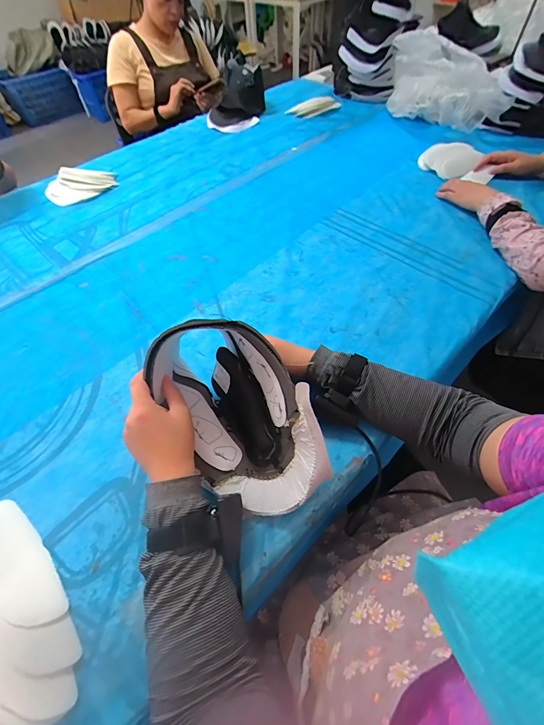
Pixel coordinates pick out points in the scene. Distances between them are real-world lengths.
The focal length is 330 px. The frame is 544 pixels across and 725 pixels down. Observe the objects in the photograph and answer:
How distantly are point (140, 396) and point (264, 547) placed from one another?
23.8 cm

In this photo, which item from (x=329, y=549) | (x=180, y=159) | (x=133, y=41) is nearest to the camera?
(x=329, y=549)

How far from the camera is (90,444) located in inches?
19.55

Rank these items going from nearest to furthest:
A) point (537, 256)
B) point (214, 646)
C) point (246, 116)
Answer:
point (214, 646)
point (537, 256)
point (246, 116)

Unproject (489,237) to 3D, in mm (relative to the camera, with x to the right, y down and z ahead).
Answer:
(497, -287, 751)

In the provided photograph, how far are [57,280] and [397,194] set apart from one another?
2.789 ft

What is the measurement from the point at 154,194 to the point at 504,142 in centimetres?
115.7

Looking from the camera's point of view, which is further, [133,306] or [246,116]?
[246,116]

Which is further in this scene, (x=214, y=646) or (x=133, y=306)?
(x=133, y=306)

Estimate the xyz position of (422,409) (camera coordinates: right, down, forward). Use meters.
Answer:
(0.203, 0.064, 0.446)

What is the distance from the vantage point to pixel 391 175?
94.3cm

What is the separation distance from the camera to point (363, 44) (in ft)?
3.62

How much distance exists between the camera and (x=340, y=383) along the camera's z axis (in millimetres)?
468

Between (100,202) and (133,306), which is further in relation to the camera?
(100,202)

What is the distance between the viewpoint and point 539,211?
84.3 cm

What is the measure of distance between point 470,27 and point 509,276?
1.57 m

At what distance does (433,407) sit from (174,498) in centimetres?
34.5

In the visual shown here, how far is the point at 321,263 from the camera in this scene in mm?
715

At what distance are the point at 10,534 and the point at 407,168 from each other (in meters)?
1.18

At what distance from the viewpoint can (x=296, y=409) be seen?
37.8 centimetres

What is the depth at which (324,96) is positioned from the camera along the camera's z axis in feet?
4.15

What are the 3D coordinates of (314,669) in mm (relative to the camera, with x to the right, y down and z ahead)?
(48, 345, 369)

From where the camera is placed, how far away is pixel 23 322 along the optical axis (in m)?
0.65
